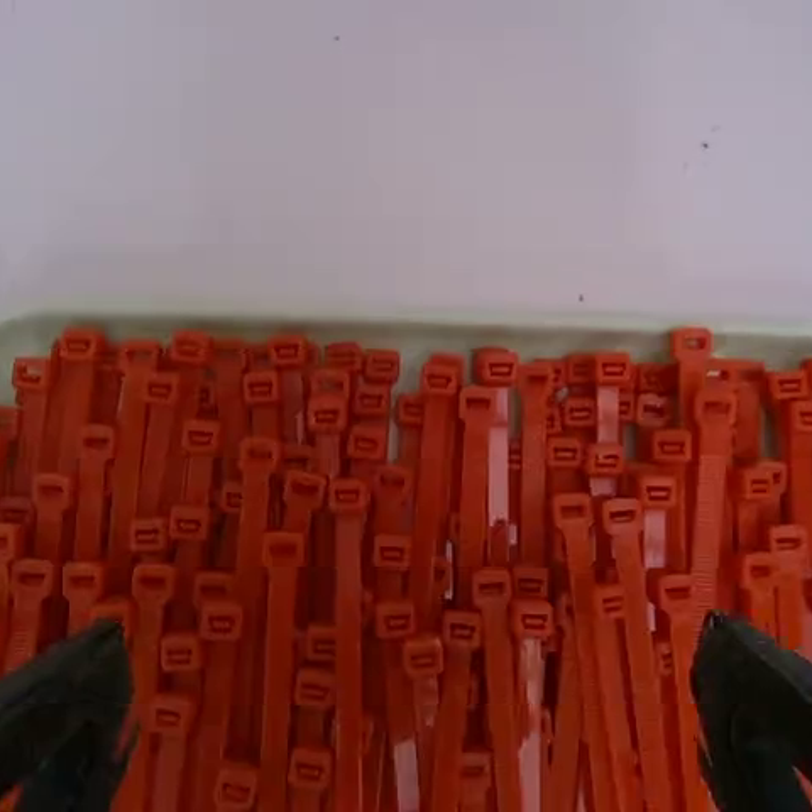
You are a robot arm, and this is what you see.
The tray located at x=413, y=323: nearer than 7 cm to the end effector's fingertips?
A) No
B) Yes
A
